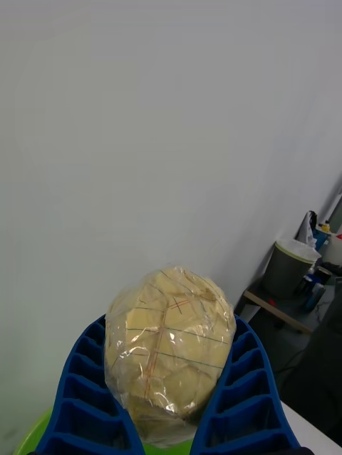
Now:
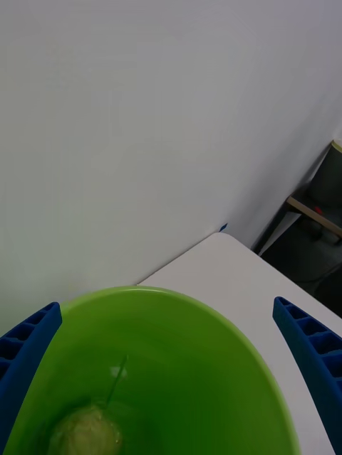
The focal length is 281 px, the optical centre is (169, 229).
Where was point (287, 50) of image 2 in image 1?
[218, 198]
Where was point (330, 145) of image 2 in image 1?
[274, 245]
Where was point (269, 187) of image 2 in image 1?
[224, 285]
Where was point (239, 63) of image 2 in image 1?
[184, 213]
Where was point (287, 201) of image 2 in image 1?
[244, 294]
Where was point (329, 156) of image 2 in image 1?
[275, 255]
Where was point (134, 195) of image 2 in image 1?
[108, 307]
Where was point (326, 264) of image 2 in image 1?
[292, 354]
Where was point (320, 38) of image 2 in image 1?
[242, 186]
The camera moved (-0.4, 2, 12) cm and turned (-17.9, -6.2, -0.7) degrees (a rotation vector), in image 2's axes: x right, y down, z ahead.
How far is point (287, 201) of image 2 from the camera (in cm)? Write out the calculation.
Match in image 1: (244, 294)
Lens distortion: small
Without the rotation = (244, 294) rotated by (17.9, 6.2, 0.7) degrees = (275, 207)
Parallax in x = 275 - 287 = -12 px
Pixels from centre = 275 - 169 = 106 px
Depth = (focal length * move right - pixels from centre * move ahead) / parallax = (281 * (-0.4) - 106 * 12) / (-12) = (-112.4 - 1272) / (-12) = -1384.4 / (-12) = 115.4 cm
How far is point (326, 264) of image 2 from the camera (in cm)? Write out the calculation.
Match in image 1: (292, 354)
Lens distortion: small
Without the rotation = (292, 354) rotated by (17.9, 6.2, 0.7) degrees = (317, 264)
Parallax in x = 317 - 326 = -9 px, too small to triangulate
Estimated depth: about 201.5 cm
